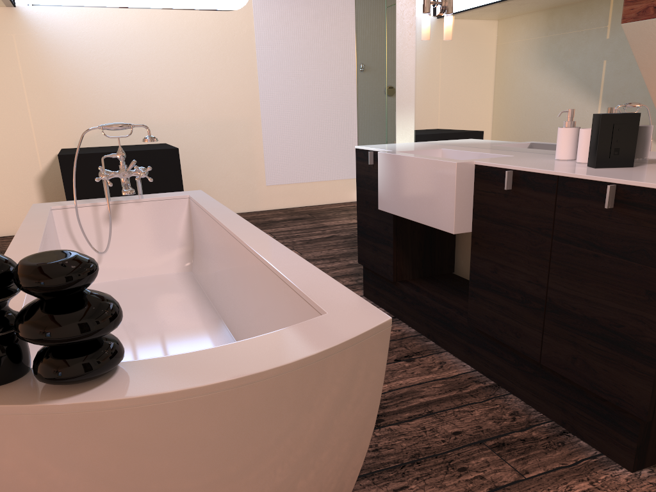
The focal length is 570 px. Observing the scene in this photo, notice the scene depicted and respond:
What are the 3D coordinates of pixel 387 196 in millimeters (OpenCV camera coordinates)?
(271, -328, 2570)

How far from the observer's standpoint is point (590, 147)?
177cm

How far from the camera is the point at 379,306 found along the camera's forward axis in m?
3.09

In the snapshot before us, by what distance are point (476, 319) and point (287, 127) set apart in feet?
13.6

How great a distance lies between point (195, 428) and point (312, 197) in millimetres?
5392

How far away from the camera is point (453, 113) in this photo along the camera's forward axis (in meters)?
2.77

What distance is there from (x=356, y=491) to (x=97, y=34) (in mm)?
4849

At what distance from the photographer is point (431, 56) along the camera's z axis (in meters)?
2.87

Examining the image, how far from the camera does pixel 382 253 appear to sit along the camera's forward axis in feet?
9.47

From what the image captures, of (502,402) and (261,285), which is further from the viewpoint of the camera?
(502,402)

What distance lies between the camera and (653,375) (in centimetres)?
152

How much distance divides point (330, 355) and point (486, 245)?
124 centimetres

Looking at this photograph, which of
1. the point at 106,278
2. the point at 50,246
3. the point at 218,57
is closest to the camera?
the point at 50,246

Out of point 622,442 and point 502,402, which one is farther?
point 502,402

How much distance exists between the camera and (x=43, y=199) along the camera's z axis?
17.1 ft

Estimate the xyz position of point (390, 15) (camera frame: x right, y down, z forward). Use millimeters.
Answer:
(576, -2339, 5234)

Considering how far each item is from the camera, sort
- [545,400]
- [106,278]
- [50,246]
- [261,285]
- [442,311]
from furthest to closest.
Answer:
[106,278]
[442,311]
[50,246]
[545,400]
[261,285]

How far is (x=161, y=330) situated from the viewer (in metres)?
2.08

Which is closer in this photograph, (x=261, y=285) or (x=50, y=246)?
(x=261, y=285)

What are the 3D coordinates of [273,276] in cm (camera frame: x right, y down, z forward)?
(-14, 2, 152)

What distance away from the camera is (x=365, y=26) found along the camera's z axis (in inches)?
225

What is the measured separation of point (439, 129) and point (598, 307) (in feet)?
4.93

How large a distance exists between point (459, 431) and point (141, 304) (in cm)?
135
